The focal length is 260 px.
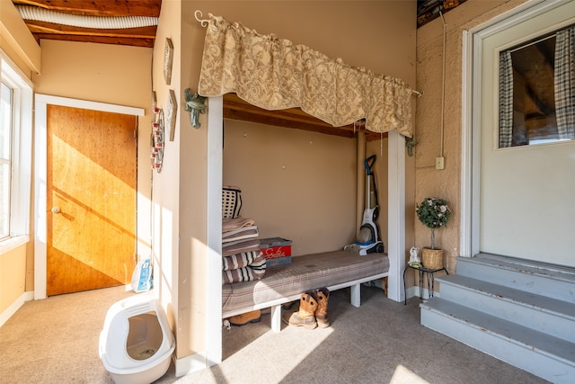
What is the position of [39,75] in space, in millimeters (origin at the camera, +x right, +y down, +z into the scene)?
(-2669, -1245, 2807)

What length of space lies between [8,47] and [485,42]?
4.47m

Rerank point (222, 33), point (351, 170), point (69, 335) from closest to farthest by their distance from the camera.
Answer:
point (222, 33), point (69, 335), point (351, 170)

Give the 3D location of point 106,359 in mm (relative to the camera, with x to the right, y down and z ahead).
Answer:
(-1019, 941, 1471)

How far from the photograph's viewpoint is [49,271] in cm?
285

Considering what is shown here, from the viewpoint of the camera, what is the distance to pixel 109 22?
8.50 ft

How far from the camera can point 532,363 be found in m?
1.66

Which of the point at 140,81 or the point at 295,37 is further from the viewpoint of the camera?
the point at 140,81

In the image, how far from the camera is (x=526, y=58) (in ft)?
7.50

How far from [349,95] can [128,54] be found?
109 inches

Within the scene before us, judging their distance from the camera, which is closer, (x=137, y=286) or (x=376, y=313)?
(x=376, y=313)

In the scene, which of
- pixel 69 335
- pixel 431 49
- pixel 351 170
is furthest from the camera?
pixel 351 170

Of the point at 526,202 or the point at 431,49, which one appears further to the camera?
the point at 431,49

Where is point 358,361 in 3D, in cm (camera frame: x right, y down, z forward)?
(49, 115, 178)

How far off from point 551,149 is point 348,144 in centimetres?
195

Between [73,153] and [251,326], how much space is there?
9.01 feet

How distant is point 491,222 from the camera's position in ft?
8.08

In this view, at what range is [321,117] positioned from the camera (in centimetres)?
215

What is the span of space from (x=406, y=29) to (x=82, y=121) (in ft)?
12.6

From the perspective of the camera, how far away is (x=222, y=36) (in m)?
1.72

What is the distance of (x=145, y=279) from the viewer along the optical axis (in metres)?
3.04

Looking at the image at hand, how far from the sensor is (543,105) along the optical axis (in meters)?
2.19

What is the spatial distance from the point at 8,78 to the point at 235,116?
2.17m
